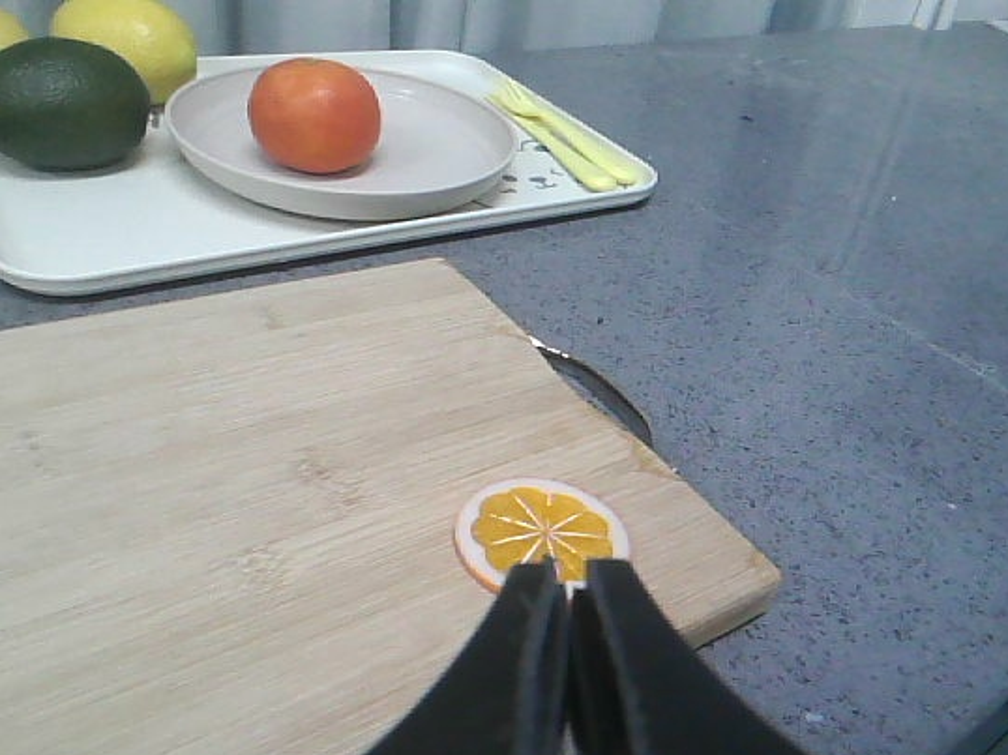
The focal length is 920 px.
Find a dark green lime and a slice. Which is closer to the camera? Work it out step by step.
Dark green lime: pixel (57, 103), depth ≈ 45.7 cm
Slice: pixel (523, 519), depth ≈ 31.0 cm
Depths: 31.0 < 45.7
Closer to the camera: slice
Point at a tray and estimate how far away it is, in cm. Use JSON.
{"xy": [148, 220], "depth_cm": 46.5}
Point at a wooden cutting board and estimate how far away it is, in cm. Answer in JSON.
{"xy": [220, 589], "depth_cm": 27.6}
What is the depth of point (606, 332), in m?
0.452
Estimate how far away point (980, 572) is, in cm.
35.3
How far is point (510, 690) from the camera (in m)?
0.086
